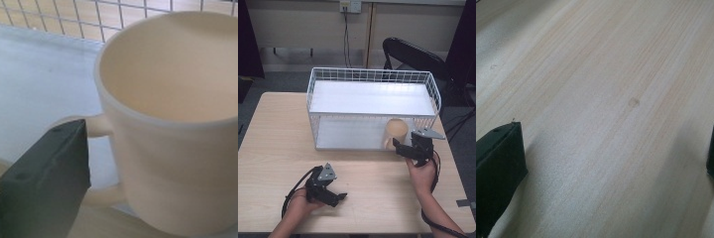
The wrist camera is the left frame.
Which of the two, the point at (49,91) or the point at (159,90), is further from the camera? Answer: point at (49,91)
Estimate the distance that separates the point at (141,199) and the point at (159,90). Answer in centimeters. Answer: 6.0
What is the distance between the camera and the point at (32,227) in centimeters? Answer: 6.9
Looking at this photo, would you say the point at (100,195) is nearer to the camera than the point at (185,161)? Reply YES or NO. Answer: NO
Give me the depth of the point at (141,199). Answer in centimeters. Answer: 14.2
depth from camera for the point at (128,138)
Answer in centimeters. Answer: 11.6
